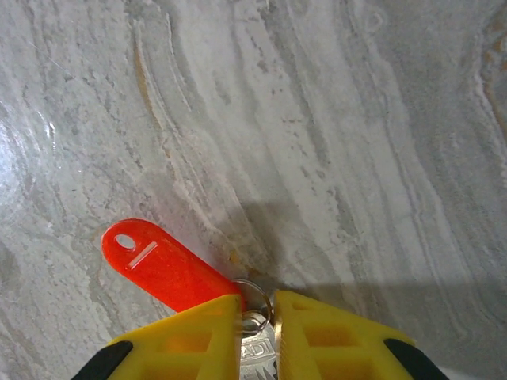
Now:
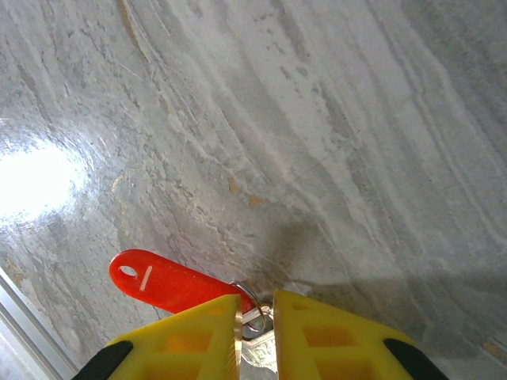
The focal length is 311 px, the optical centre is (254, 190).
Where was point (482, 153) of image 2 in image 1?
[457, 266]
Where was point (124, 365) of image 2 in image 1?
on the gripper
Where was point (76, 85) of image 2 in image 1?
[65, 130]
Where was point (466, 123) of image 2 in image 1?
[449, 242]
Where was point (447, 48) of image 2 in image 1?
[444, 185]
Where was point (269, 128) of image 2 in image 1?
[280, 215]
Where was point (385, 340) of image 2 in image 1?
on the gripper
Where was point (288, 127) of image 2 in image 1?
[299, 217]
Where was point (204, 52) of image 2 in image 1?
[226, 135]
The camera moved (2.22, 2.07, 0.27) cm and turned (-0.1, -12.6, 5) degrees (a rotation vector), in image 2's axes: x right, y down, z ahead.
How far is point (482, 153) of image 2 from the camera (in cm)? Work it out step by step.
Same point in image 1: (457, 266)
Lens distortion: small
Without the rotation = (457, 266) rotated by (0.1, 12.6, -5) degrees = (581, 256)
Disparity in y = 256 − 153 = 103 px
Pixels from centre = 256 − 190 = 66 px
Depth = (focal length × move down − pixels from centre × move ahead) / disparity = (311 × 2.07 − 66 × 0.27) / 103 = (643.77 − 17.82) / 103 = 625.95 / 103 = 6.1 cm
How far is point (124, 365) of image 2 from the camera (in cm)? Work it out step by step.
Same point in image 1: it moves with the camera, so can't triangulate
Estimated depth ≈ 5.7 cm
